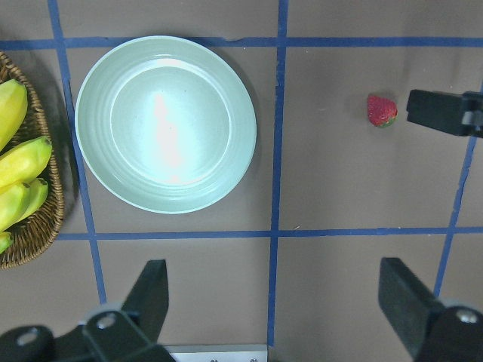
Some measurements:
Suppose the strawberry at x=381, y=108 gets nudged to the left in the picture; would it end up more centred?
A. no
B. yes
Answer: B
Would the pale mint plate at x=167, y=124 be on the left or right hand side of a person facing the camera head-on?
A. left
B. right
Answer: B
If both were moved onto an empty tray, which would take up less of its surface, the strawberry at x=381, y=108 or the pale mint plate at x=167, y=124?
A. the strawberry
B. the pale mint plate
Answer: A
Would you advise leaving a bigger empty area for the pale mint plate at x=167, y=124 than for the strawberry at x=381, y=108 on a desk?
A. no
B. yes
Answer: B
